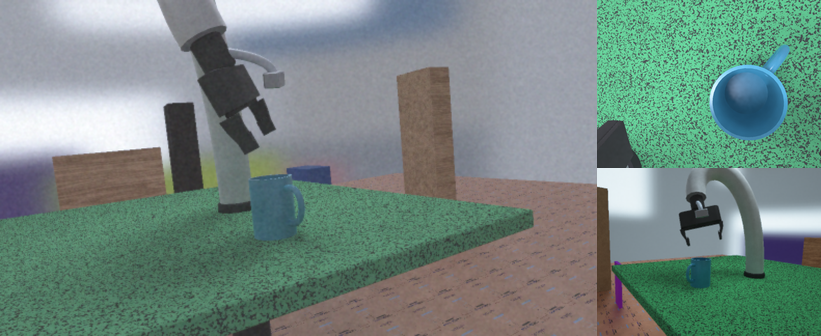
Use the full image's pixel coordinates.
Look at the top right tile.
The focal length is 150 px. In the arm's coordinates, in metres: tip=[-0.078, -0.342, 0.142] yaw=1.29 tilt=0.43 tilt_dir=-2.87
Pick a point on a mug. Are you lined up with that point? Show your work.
Mug: pixel (750, 99)
Where the gripper would land: (738, 99)
Error right in the picture ≈ 0.018 m
Error up in the picture ≈ 0.002 m
Picture right, in the arm's axes = (cos(yaw), sin(yaw)) = (cos(1.29), sin(1.29)) = (0.277, 0.961)
Picture up, in the arm's axes = (-sin(yaw), cos(yaw)) = (-0.961, 0.277)
Move = error right × picture right + error up × picture up = 0.018 × (0.277, 0.961) + 0.002 × (-0.961, 0.277) = (0.003, 0.018) m
Goal = tip + move = (-0.078, -0.342) + (0.003, 0.018) = (-0.075, -0.324) m
Distance to move = √(0.003² + 0.018²) = 0.018 m
Lined up (within 0.02 m)? 0.018 < 0.02, so yes
